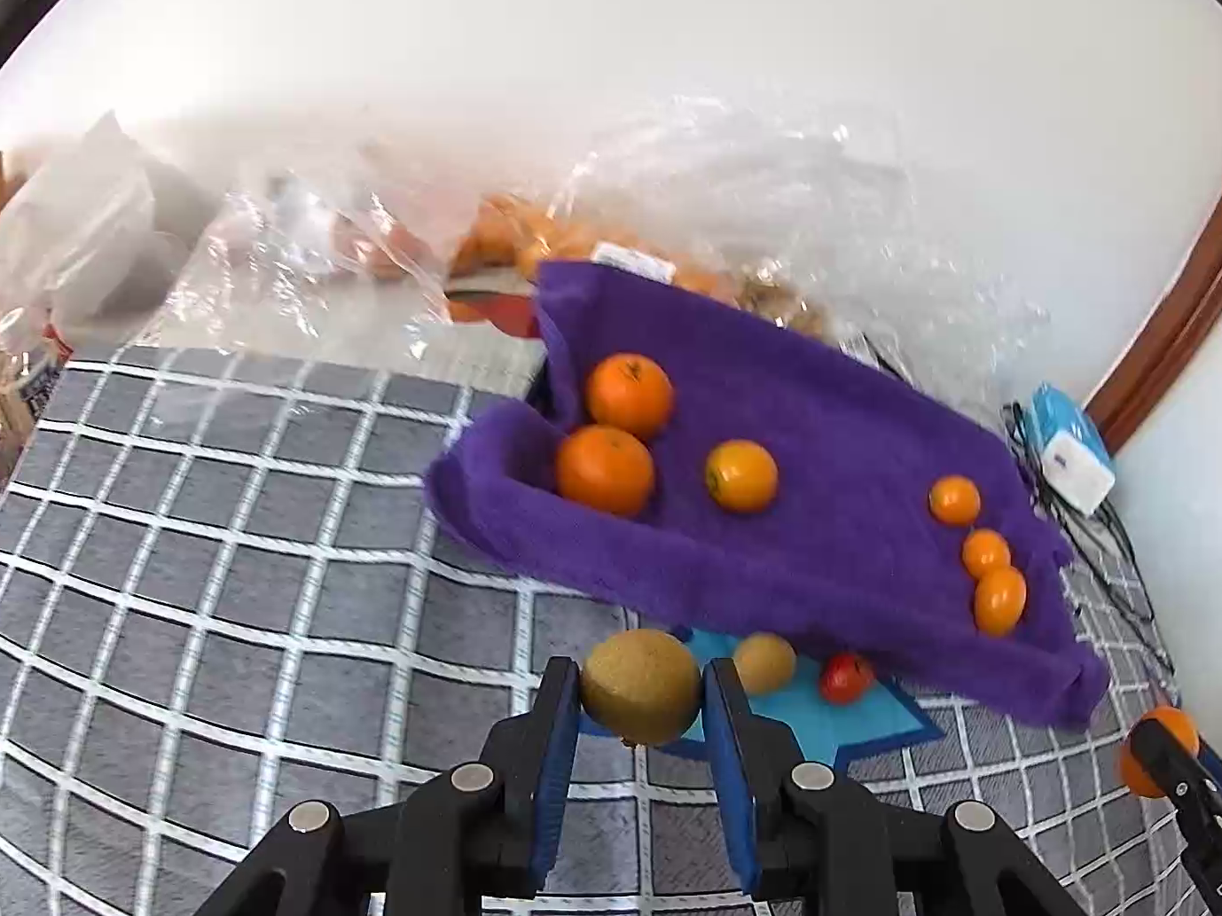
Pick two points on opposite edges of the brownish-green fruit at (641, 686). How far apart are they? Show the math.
Physical size ≈ 2.5 cm
Edges: (641, 629), (641, 744)
Size in the image = 744 - 629 = 115 px
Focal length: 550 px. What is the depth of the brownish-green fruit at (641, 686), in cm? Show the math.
Depth = focal length · physical size / size in the image = 550 · 2.5 / 115 = 12.0 cm
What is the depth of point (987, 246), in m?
0.398
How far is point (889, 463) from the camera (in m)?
0.330
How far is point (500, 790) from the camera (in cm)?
7.4
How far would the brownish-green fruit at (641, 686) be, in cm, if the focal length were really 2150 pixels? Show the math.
Depth = focal length · physical size / size in the image = 2150 · 2.5 / 115 = 46.7 cm
